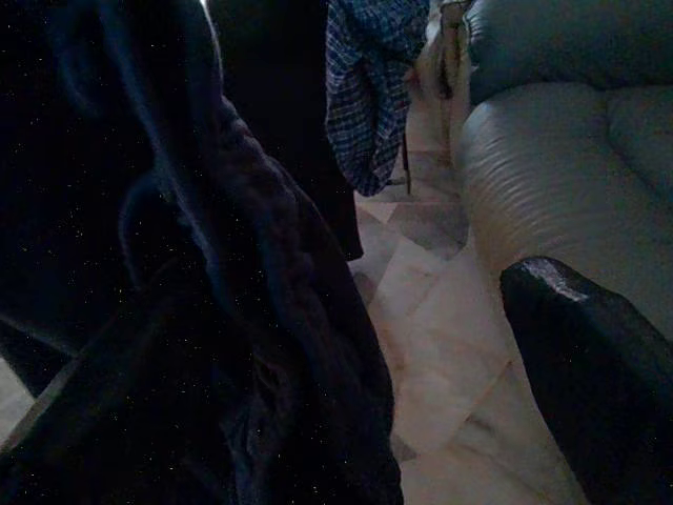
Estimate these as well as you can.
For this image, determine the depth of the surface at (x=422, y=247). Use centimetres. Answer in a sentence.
In this image, the depth of the surface at (x=422, y=247) is roughly 110cm.
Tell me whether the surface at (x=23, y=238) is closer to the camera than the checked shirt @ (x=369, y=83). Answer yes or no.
yes
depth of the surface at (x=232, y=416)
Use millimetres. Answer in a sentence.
The camera sees the surface at (x=232, y=416) at a depth of 96mm.
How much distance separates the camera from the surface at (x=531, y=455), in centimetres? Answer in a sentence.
The camera is separated from the surface at (x=531, y=455) by 74cm.
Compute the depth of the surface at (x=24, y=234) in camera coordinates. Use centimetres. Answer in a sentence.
In camera coordinates, the surface at (x=24, y=234) has a depth of 9cm.
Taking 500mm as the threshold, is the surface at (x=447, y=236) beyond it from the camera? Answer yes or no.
yes
